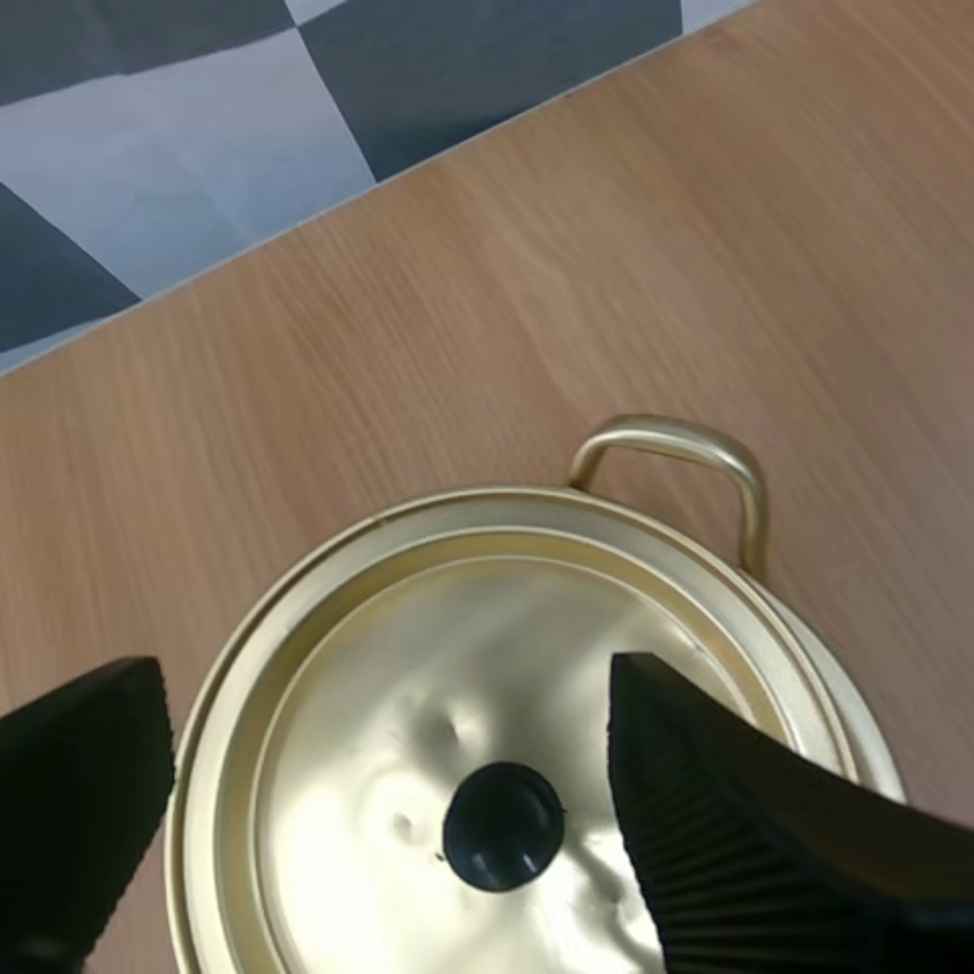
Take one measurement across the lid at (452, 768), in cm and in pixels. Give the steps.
Actual span ≈ 18.2 cm
Edges: (165, 880), (812, 630)
Apparent span = √((812 − 165)² + (880 − 630)²) = 694 px
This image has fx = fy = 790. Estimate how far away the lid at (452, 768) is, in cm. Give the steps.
Depth = focal length × actual span ÷ apparent span = 790 × 18.2 ÷ 694 = 20.7 cm
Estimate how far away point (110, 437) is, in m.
0.354
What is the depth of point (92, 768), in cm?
9.5
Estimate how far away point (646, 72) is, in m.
0.355
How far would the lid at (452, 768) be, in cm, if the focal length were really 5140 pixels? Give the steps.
Depth = focal length × actual span ÷ apparent span = 5140 × 18.2 ÷ 694 = 134.8 cm
